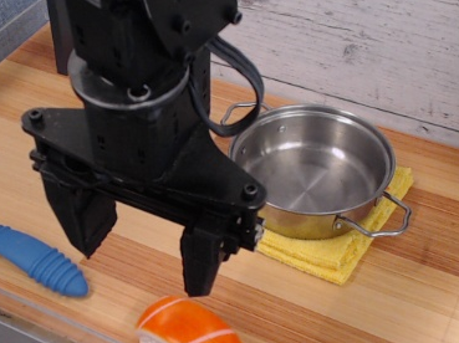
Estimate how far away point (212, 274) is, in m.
0.298
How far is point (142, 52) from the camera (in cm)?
23.0
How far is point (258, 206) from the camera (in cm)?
27.0
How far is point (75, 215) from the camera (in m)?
0.311
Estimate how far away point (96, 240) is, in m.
0.339
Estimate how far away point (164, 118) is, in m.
0.259
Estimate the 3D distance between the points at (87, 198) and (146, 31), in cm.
10.7
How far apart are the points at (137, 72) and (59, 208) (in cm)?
9.7
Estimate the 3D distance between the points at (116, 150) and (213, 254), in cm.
5.4
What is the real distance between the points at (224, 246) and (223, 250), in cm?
0.2
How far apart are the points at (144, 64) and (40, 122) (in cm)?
7.8
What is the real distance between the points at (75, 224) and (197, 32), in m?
0.115
